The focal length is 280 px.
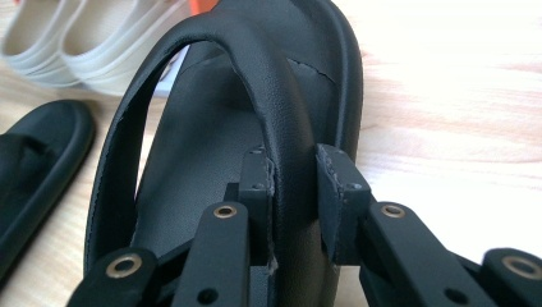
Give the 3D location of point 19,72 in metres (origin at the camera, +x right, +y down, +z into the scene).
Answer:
(-0.240, -0.079, 0.265)

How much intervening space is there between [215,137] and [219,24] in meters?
0.066

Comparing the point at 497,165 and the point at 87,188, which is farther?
the point at 87,188

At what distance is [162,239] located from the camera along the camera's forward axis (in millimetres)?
157

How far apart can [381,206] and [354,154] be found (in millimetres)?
62

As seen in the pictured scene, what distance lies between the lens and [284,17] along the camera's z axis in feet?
0.583

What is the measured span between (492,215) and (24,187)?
0.349 m

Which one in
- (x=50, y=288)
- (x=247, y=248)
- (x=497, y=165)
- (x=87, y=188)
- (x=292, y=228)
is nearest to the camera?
(x=247, y=248)

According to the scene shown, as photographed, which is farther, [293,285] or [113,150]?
[113,150]

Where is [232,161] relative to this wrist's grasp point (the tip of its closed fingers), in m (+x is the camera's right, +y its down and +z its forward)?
(-0.030, -0.004, 0.039)

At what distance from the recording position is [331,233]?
0.079 m

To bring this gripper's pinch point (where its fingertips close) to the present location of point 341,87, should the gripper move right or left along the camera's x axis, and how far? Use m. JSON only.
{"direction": "right", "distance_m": 0.025}

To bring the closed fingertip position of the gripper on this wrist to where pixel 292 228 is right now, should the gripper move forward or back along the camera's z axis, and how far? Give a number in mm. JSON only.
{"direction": "back", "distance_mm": 27}

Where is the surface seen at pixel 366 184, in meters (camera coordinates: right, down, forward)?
(0.026, 0.008, 0.074)

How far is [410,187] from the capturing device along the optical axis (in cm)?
17.4

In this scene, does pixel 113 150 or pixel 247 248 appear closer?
pixel 247 248

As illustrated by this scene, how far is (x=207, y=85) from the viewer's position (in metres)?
0.176

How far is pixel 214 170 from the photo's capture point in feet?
0.510

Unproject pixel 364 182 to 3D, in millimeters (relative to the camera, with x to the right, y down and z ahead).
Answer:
(26, 8, 76)

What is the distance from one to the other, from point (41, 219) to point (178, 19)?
0.219 meters

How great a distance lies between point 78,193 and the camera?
9.84 inches

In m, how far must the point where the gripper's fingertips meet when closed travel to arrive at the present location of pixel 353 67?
0.064

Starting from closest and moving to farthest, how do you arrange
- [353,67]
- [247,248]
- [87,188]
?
[247,248] < [353,67] < [87,188]

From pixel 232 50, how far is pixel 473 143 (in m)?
0.163

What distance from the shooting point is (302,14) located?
0.172m

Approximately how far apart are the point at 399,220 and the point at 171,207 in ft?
0.427

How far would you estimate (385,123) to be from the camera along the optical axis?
0.195m
